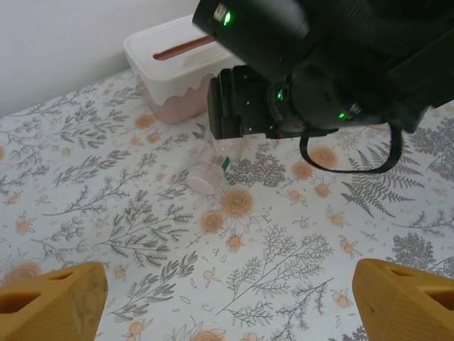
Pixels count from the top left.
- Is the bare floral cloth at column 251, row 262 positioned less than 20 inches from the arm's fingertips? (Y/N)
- Y
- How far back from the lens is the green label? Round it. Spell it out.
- Fourteen inches
